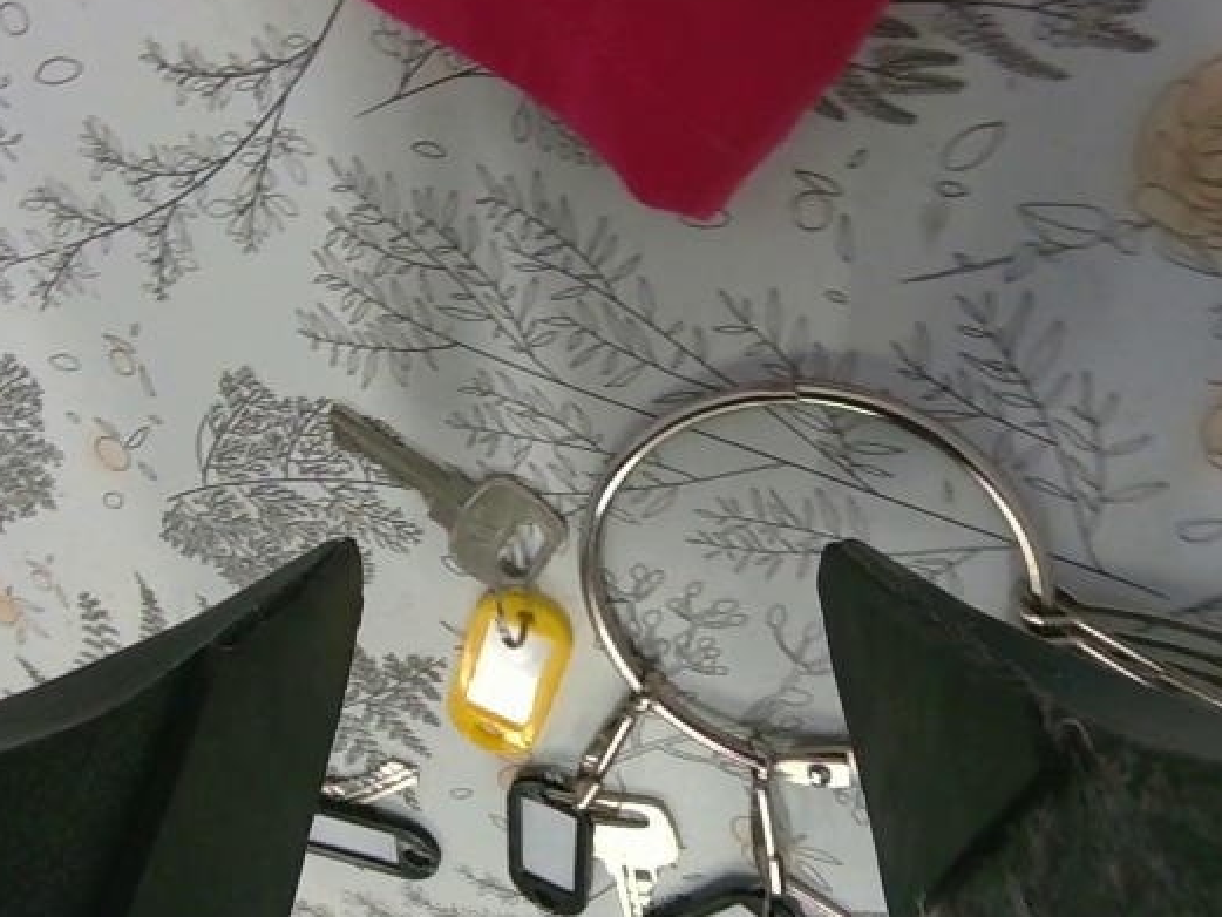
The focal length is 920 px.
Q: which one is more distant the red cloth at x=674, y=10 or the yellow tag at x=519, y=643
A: Looks like the yellow tag.
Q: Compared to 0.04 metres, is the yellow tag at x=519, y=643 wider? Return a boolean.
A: False
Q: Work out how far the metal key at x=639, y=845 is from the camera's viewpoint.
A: Approximately 8.3 inches.
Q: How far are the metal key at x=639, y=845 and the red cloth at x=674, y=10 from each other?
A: I get 6.9 inches.
